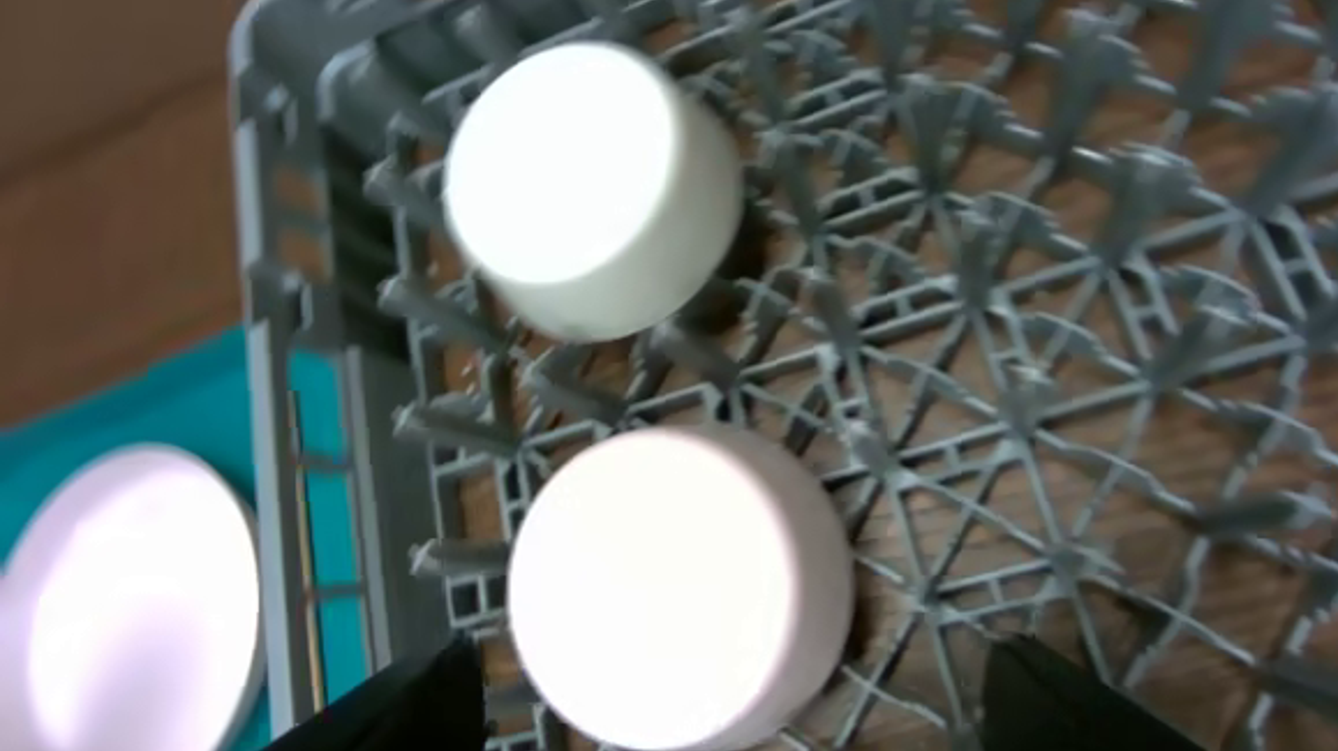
**Question:** Between the white bowl @ (x=130, y=597) and the white cup @ (x=592, y=190), how far is it?
**Answer:** approximately 14.1 in

**Question:** Does the white cup @ (x=592, y=190) measure less than 9 in from side to side? Yes or no?
**Answer:** yes

**Question:** Depth check: which is nearer the camera, the white cup @ (x=592, y=190) or the white bowl @ (x=130, y=597)?
**Answer:** the white cup

